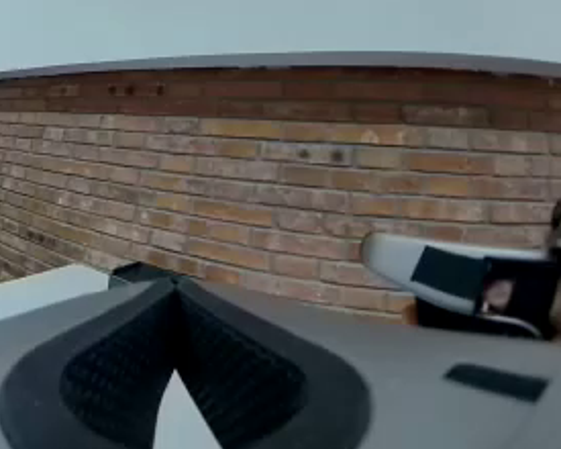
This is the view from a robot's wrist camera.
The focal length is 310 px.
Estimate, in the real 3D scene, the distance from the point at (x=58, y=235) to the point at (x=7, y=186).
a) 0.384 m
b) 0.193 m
a
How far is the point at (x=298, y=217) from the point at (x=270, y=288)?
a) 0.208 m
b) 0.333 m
a
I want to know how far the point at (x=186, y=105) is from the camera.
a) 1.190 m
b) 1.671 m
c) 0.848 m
c
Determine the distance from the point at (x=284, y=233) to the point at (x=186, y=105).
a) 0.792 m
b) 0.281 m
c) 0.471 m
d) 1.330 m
c
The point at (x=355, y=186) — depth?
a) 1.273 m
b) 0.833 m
b
